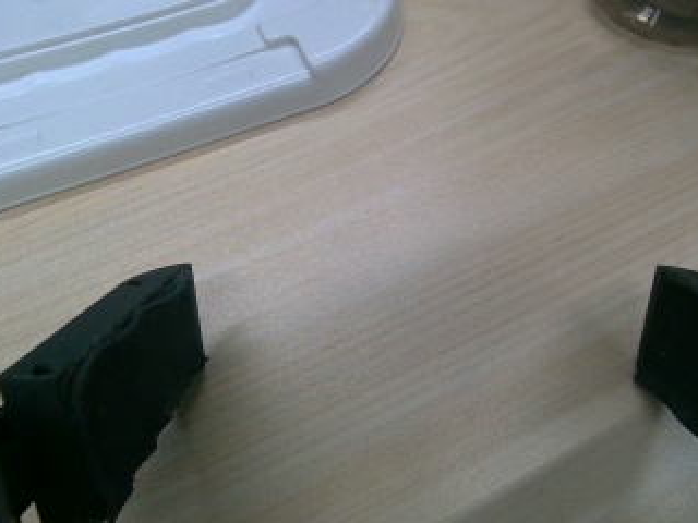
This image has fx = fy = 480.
Looking at the point at [659, 301] and the point at [280, 269], the camera sits closer to the point at [659, 301].
Of the point at [524, 338] and the point at [572, 134], the one with the larger depth is the point at [572, 134].
Of the two, the point at [129, 264] and the point at [206, 489], the farther is the point at [129, 264].
The white lid near [134, 86] appears at a camera distance of 12.7cm.
The distance from the camera to the point at [203, 20] is 13.7cm.
